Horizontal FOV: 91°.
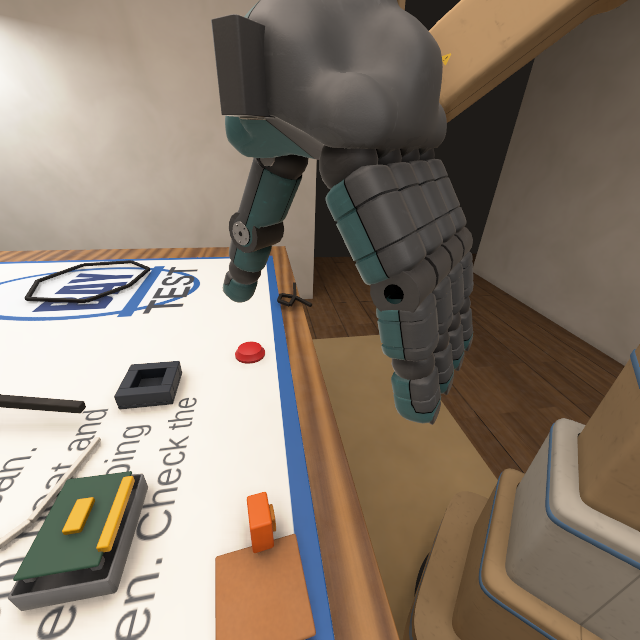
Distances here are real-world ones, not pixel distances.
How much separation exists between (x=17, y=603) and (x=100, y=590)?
7.2cm

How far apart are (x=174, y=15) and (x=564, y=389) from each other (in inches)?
121.52

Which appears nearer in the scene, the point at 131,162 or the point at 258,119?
the point at 258,119

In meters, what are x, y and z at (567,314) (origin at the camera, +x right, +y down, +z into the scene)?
(1.936, -0.043, 2.454)

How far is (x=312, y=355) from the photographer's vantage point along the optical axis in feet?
2.360

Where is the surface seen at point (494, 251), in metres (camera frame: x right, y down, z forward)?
(1.768, -0.694, 3.178)

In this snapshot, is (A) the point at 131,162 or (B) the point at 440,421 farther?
(A) the point at 131,162

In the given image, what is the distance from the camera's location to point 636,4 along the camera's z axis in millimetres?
1905

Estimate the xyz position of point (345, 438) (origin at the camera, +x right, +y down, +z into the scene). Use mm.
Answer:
(121, 562, 1487)

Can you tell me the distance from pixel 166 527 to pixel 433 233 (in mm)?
453

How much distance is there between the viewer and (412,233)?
146mm

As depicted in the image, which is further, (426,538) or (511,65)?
(426,538)

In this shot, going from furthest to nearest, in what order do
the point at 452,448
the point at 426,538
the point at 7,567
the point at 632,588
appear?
the point at 452,448 → the point at 426,538 → the point at 632,588 → the point at 7,567

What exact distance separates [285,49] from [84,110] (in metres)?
2.512

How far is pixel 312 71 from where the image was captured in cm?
12.8

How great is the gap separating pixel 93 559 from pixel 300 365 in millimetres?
437

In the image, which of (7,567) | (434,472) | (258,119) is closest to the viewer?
(258,119)

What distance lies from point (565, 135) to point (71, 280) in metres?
3.261

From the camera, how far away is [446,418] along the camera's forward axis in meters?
1.619

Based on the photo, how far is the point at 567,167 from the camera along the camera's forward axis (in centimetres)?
238.5

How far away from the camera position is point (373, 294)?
0.500 ft

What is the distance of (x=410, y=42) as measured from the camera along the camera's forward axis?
135 millimetres

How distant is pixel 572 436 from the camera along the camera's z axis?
0.642 meters
